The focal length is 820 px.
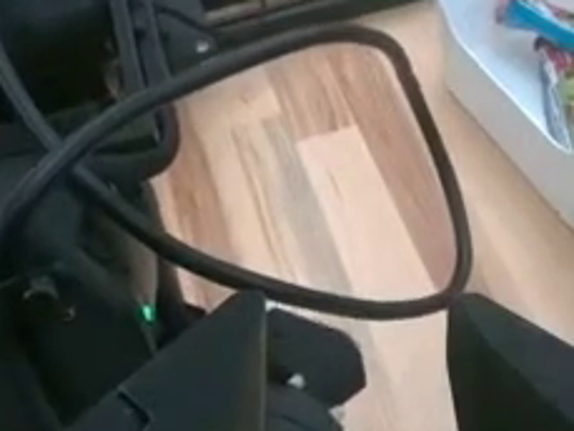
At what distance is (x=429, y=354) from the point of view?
0.442 m

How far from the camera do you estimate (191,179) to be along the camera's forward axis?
0.538 meters

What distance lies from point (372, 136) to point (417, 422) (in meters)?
0.200

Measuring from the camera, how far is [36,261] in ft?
0.608

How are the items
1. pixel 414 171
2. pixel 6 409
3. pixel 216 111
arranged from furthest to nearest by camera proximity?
pixel 216 111 > pixel 414 171 > pixel 6 409

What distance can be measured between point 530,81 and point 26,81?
15.62 inches

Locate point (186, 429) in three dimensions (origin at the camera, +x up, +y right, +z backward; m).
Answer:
(-0.018, -0.008, -0.068)

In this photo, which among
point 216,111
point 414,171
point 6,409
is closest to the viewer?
point 6,409

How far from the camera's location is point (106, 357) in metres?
0.191

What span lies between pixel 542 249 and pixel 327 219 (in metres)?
0.129

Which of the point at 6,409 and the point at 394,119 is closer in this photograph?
the point at 6,409

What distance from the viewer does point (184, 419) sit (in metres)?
0.070

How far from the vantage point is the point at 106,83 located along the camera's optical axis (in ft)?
0.802

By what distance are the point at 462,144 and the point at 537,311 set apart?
13.0cm

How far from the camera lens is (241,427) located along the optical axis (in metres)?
0.081

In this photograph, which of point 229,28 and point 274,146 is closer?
point 274,146

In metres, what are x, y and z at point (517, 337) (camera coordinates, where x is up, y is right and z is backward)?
(-0.013, 0.025, -0.090)

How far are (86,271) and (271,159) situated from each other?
1.177 ft

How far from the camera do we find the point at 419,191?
0.509 meters

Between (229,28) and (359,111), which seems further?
(229,28)

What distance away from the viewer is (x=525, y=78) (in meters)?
0.550

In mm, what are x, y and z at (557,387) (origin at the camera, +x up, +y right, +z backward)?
(-16, 25, -77)

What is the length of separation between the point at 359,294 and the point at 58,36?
278 millimetres
